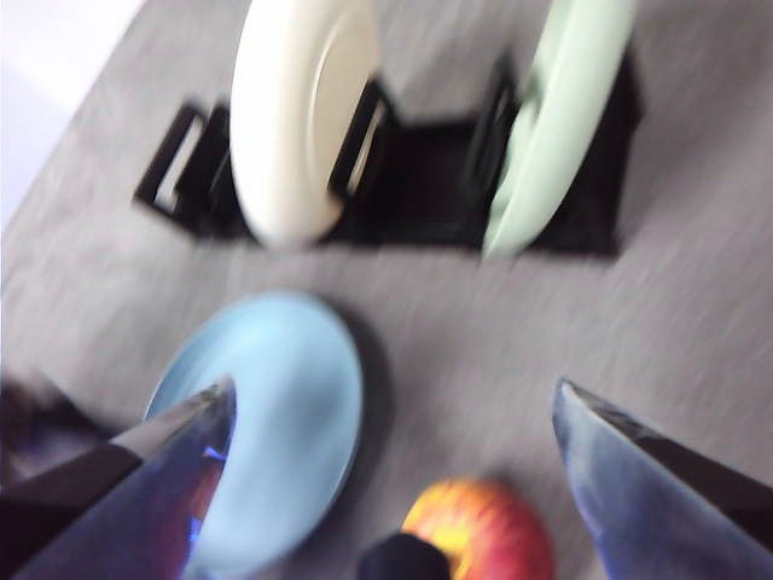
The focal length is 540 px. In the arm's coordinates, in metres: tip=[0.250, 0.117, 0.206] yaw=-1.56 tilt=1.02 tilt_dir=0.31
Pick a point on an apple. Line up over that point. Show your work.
Apple: at (489, 534)
Where the gripper would land: (561, 528)
Error right in the image ≈ -0.020 m
Error up in the image ≈ -0.010 m
Image right, in the arm's axes = (cos(yaw), sin(yaw)) = (cos(-1.56), sin(-1.56)) = (0.011, -1.000)
Image up, in the arm's axes = (-sin(yaw), cos(yaw)) = (1.000, 0.011)
Move = error right · image right + error up · image up = -0.020 · (0.011, -1.000) + (-0.010) · (1.000, 0.011) = (-0.010, 0.020) m
Target = tip + move = (0.250, 0.117) + (-0.010, 0.020) = (0.240, 0.137) m
Distance to move = √((-0.010)² + 0.020²) = 0.022 m
Lined up before moving (within 0.02 m)? 0.022 ≥ 0.02, so no
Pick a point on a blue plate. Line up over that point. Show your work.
Blue plate: at (288, 353)
Where the gripper would land: (561, 528)
Error right in the image ≈ -0.185 m
Error up in the image ≈ 0.137 m
Image right, in the arm's axes = (cos(yaw), sin(yaw)) = (cos(-1.56), sin(-1.56)) = (0.011, -1.000)
Image up, in the arm's axes = (-sin(yaw), cos(yaw)) = (1.000, 0.011)
Move = error right · image right + error up · image up = -0.185 · (0.011, -1.000) + 0.137 · (1.000, 0.011) = (0.135, 0.187) m
Target = tip + move = (0.250, 0.117) + (0.135, 0.187) = (0.385, 0.304) m
Distance to move = √(0.135² + 0.187²) = 0.231 m
Lined up before moving (within 0.02 m)? 0.231 ≥ 0.02, so no
